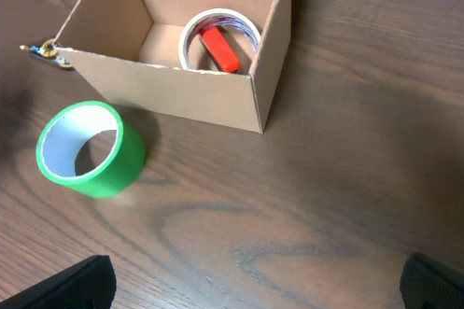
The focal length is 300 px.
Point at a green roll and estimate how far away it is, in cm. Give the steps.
Pixel: (87, 118)
Endpoints: (54, 117), (125, 188)
Size in pixels = sqrt((125 - 54)^2 + (188 - 117)^2) = 100 px
True size: about 9.9 cm
Distance from the camera = focal length * true size / size in pixels = 300 * 9.9 / 100 = 29.7 cm
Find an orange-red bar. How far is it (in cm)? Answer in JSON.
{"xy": [222, 52], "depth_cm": 32.3}
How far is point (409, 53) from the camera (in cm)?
34.5
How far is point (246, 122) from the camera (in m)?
0.310
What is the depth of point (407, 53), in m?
0.346
